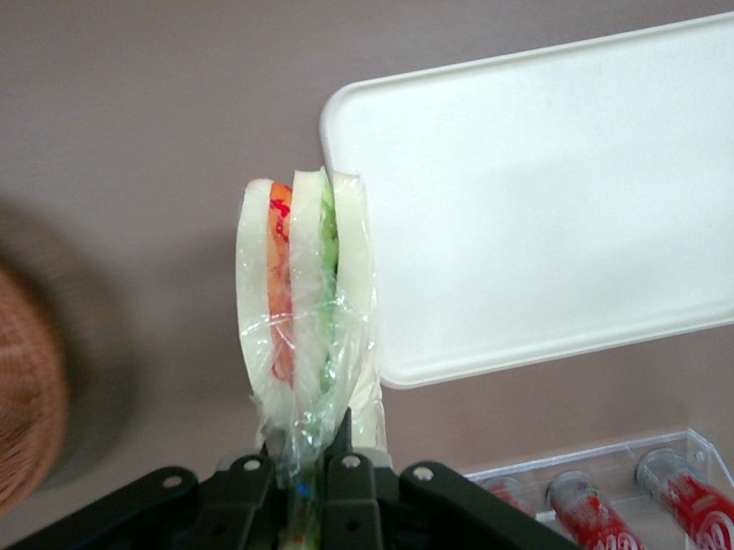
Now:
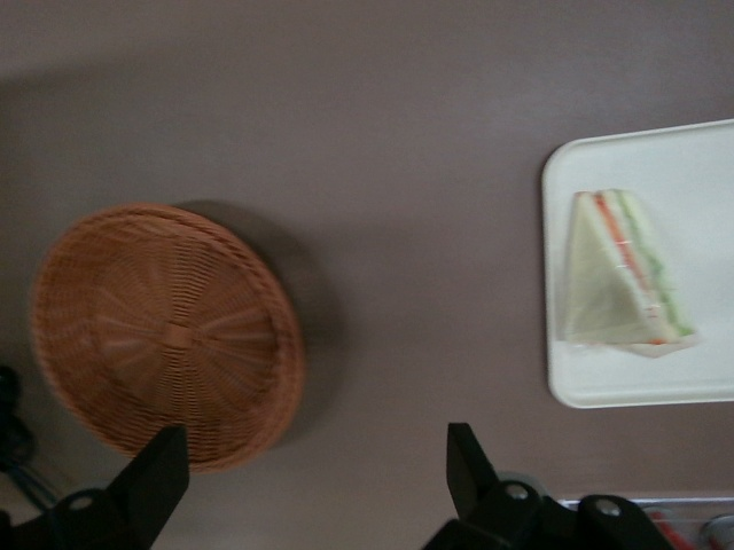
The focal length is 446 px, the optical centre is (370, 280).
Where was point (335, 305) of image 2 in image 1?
[109, 304]
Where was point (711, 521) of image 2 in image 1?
[552, 481]
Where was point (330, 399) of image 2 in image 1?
[126, 417]
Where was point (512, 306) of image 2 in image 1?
hidden
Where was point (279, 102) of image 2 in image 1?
out of view
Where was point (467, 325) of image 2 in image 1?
hidden
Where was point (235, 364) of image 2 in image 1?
out of view
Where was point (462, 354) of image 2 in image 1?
hidden
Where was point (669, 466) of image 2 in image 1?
[507, 433]
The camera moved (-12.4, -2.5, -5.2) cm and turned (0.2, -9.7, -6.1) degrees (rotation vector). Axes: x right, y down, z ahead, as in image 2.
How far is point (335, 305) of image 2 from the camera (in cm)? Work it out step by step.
Same point in image 1: (109, 304)
Lens distortion: small
Corrected for the turn = (109, 304) rotated by (-0.2, 9.7, 6.1) degrees = (201, 282)
Shift in x = 201 - 335 = -134 px
Pixels from centre = 201 - 370 = -169 px
Depth = (focal length · move right - pixels from centre · move ahead) / shift = (446 · (-12.4) - (-169) · (-5.2)) / (-134) = (-5530.4 - 878.8) / (-134) = -6409.2 / (-134) = 47.8 cm
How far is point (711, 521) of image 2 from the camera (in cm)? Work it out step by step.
Same point in image 1: (552, 481)
Lens distortion: small
Corrected for the turn = (552, 481) rotated by (-0.2, 9.7, 6.1) degrees = (622, 524)
Shift in x = 622 - 711 = -89 px
Pixels from centre = 622 - 370 = 252 px
Depth = (focal length · move right - pixels from centre · move ahead) / shift = (446 · (-12.4) - 252 · (-5.2)) / (-89) = (-5530.4 - (-1310.4)) / (-89) = -4220 / (-89) = 47.4 cm
